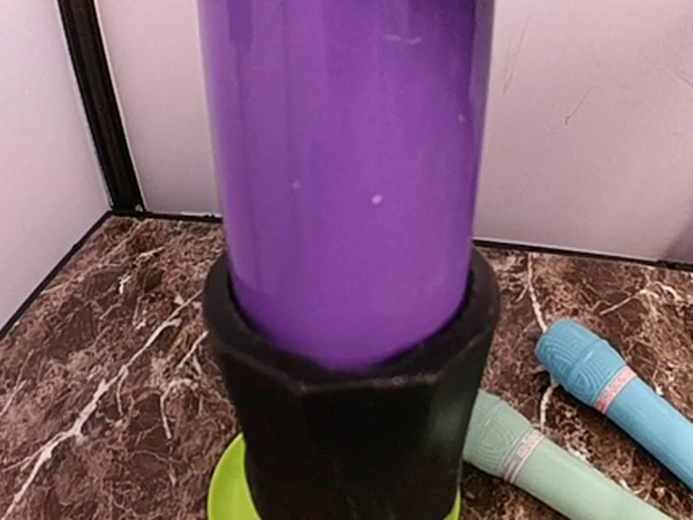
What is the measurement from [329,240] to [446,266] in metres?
0.015

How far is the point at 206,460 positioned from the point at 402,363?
32.6 centimetres

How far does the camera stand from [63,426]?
14.76 inches

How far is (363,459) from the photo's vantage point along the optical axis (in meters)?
0.065

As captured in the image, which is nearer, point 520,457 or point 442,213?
point 442,213

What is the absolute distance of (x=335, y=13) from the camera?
47 millimetres

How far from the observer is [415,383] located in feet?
0.207

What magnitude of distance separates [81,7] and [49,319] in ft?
1.114

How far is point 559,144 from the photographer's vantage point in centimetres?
51.6

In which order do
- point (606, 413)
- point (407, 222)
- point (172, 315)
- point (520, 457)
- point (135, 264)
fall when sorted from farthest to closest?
point (135, 264) > point (172, 315) > point (606, 413) > point (520, 457) > point (407, 222)

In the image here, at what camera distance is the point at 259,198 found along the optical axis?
59 millimetres

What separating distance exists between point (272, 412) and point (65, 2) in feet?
2.044

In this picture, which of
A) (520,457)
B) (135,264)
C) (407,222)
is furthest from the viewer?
(135,264)

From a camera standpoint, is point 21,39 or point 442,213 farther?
point 21,39

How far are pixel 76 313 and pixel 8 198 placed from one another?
146mm

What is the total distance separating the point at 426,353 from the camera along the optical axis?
0.065 m

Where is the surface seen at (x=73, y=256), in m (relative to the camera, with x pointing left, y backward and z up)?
(0.297, -0.557, 0.007)

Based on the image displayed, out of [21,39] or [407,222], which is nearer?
[407,222]

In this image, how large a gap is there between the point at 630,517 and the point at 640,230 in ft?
1.218

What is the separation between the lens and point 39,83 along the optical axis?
0.516 meters

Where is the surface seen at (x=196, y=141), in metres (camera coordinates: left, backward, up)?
(0.175, -0.627, 0.139)

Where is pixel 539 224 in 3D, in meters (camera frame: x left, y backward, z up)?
(-0.208, -0.574, 0.040)

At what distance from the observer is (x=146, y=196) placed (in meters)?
0.696
